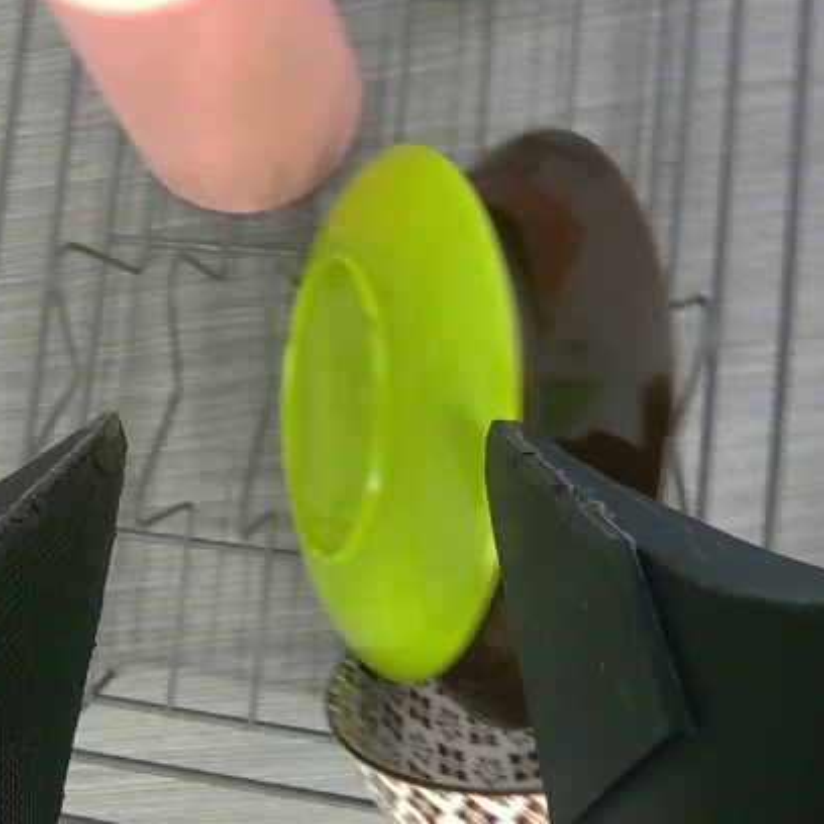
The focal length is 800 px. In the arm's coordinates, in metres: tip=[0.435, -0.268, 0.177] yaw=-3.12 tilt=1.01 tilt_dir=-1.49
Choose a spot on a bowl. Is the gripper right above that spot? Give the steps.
Bowl: pixel (435, 762)
Where the gripper would land: (337, 443)
Gap right in the picture ~ 0.023 m
Gap up in the picture ~ -0.076 m
Picture right, in the arm's axes = (cos(yaw), sin(yaw)) = (cos(-3.12), sin(-3.12)) = (-1.000, -0.022)
Picture up, in the arm's axes = (-sin(yaw), cos(yaw)) = (0.022, -1.000)
Move = gap right * picture right + gap up * picture up = 0.023 * (-1.000, -0.022) + (-0.076) * (0.022, -1.000) = (-0.025, 0.075) m
New position = tip + move = (0.435, -0.268) + (-0.025, 0.075) = (0.410, -0.193) m
Length of the move = sqrt((-0.025)**2 + 0.075**2) = 0.079 m
Lined up (within 0.02 m)? 0.079 >= 0.02, so no
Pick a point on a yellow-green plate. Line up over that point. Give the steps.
Yellow-green plate: pixel (402, 358)
Where the gripper would land: (337, 443)
Gap right in the picture ~ 0.016 m
Gap up in the picture ~ 0.020 m
Picture right, in the arm's axes = (cos(yaw), sin(yaw)) = (cos(-3.12), sin(-3.12)) = (-1.000, -0.022)
Picture up, in the arm's axes = (-sin(yaw), cos(yaw)) = (0.022, -1.000)
Move = gap right * picture right + gap up * picture up = 0.016 * (-1.000, -0.022) + 0.020 * (0.022, -1.000) = (-0.016, -0.020) m
New position = tip + move = (0.435, -0.268) + (-0.016, -0.020) = (0.419, -0.288) m
Length of the move = sqrt((-0.016)**2 + (-0.020)**2) = 0.026 m
Already lined up (within 0.02 m)? 0.026 >= 0.02, so no
